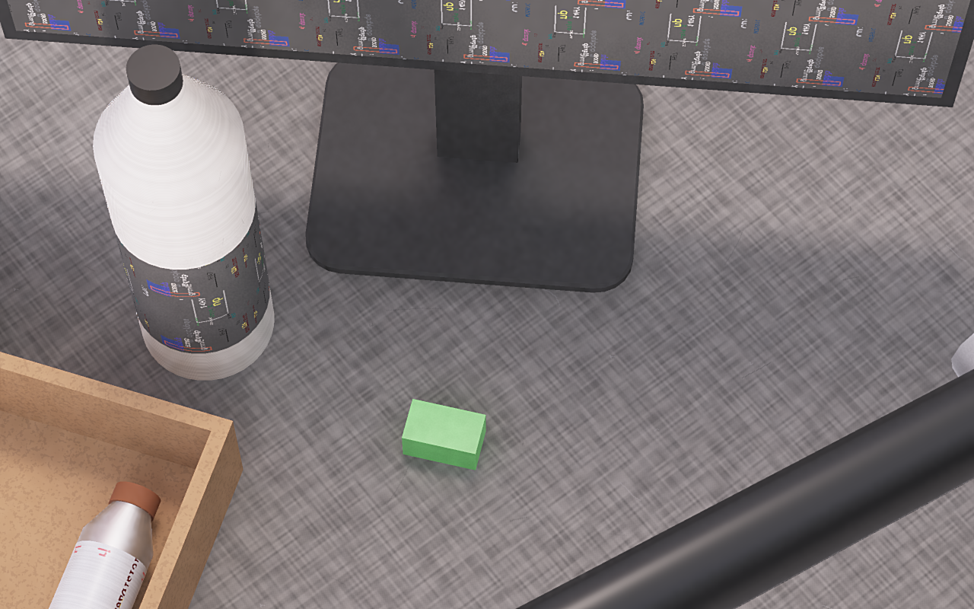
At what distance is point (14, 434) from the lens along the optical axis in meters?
1.65

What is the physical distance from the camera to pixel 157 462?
164.1 cm

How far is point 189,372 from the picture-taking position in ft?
5.45

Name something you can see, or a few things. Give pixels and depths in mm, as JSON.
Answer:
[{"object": "monitor", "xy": [502, 149], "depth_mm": 1720}, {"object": "block", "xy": [444, 434], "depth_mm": 1624}]

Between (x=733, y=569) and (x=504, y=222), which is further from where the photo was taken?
(x=504, y=222)

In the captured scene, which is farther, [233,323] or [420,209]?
[420,209]

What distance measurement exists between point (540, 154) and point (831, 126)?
203mm

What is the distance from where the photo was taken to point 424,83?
1763 mm

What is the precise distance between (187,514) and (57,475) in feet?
0.43

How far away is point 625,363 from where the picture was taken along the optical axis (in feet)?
5.50

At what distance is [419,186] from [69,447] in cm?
29.3

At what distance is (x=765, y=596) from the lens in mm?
1602

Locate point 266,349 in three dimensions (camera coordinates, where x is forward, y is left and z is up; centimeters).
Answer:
(168.1, 14.5, -3.0)

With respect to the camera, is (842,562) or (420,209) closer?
(842,562)

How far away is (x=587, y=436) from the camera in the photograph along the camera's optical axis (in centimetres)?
165.2

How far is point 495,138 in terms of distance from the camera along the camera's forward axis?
1.71 m

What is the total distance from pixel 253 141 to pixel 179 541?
334 mm

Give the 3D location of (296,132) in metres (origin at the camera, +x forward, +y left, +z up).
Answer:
(1.756, 0.131, 0.119)
